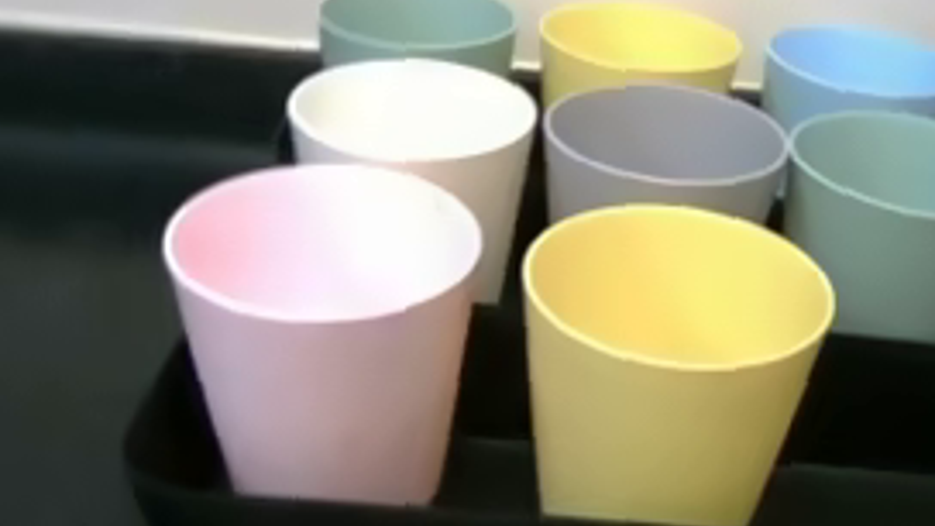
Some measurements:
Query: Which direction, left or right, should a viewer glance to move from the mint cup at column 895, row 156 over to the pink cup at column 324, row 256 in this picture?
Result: left
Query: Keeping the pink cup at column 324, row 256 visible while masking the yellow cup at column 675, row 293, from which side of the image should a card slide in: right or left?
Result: right
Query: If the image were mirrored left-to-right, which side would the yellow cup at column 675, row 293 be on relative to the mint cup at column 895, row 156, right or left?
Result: right
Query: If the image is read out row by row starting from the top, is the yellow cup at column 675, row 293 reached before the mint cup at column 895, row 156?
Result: no
